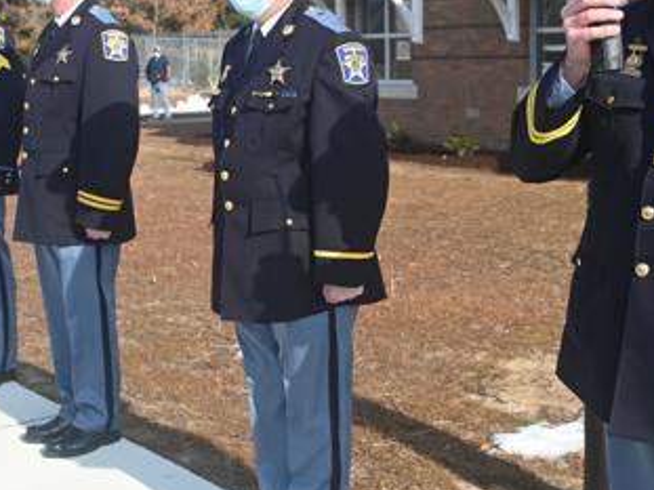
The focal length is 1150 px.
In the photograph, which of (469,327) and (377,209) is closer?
(377,209)

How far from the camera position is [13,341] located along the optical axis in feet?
19.7

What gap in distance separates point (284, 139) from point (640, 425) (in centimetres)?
167

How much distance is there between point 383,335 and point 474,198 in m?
5.78

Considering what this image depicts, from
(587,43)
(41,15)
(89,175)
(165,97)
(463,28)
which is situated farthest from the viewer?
(41,15)

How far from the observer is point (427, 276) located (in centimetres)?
846

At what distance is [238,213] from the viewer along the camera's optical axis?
376 centimetres

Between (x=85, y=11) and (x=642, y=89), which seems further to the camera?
(x=85, y=11)

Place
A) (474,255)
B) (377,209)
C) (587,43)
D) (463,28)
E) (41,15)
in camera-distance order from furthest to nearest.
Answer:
1. (41,15)
2. (463,28)
3. (474,255)
4. (377,209)
5. (587,43)

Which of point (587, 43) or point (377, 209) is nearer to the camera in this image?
point (587, 43)

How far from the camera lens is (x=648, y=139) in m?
2.33

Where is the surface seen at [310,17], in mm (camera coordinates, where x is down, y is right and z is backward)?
(-734, -54, -3685)

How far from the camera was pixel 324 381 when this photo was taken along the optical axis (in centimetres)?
369

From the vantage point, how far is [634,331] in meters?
2.33

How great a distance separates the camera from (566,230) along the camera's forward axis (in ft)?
33.5

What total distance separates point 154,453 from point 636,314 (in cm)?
304

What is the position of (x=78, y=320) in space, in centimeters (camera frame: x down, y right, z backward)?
(32, -105, -491)

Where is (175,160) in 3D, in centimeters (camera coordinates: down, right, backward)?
(-129, -231, -1754)

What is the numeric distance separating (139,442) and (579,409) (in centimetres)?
205

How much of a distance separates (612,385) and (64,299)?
307cm

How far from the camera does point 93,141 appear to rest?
474 cm

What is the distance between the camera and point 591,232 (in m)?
2.50

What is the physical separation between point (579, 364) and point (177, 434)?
300 centimetres
